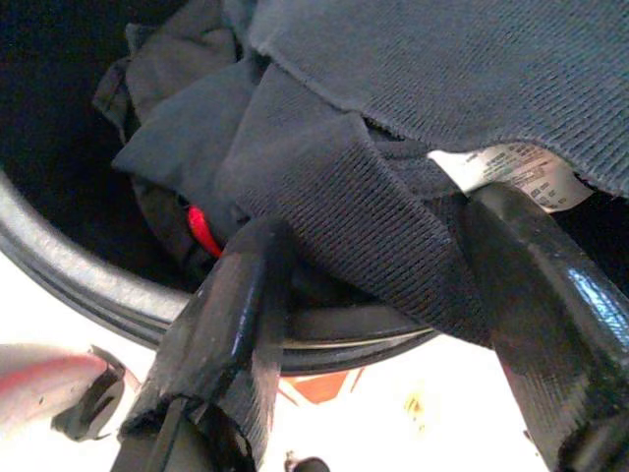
the spot at <465, 324> observed depth (meters): 0.10
the spot at <361, 124> observed depth (meters): 0.10
the spot at <314, 63> observed depth (meters): 0.13
the spot at <245, 330> observed depth (meters): 0.06
